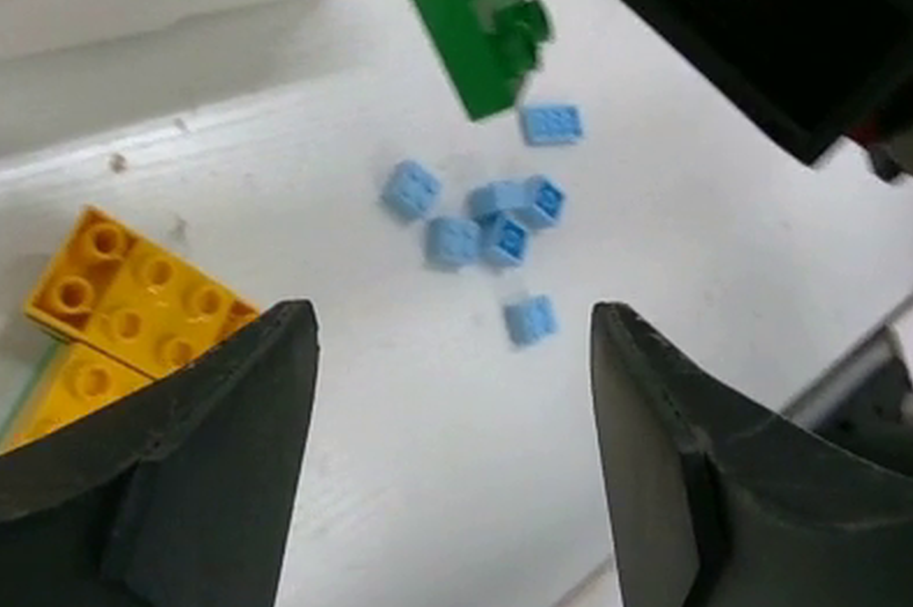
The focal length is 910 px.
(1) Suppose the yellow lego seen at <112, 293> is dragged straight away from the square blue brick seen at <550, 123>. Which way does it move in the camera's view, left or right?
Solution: left
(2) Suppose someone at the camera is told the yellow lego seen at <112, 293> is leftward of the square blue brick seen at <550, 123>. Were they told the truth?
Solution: yes
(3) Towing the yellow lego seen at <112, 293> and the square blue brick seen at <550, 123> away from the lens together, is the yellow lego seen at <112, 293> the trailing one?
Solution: yes
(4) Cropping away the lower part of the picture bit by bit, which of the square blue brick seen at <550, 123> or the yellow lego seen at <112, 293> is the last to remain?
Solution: the square blue brick
